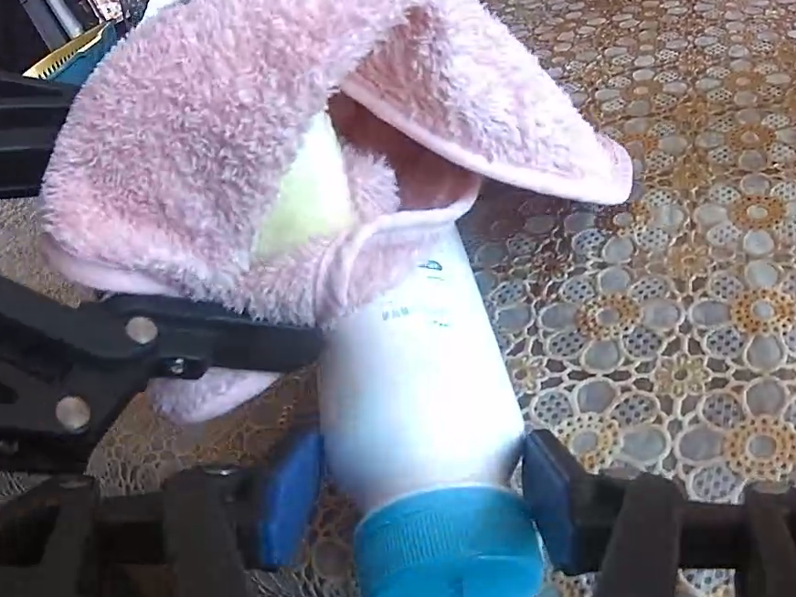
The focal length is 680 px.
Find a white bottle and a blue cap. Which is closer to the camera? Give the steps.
White bottle: pixel (421, 416), depth ≈ 13.7 cm
Blue cap: pixel (447, 560), depth ≈ 11.3 cm
Depths: 11.3 < 13.7
Closer to the camera: blue cap
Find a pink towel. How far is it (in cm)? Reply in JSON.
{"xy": [177, 143], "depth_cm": 14.2}
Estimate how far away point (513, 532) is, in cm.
12.0
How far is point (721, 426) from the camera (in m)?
0.16
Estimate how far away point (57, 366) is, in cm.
12.6
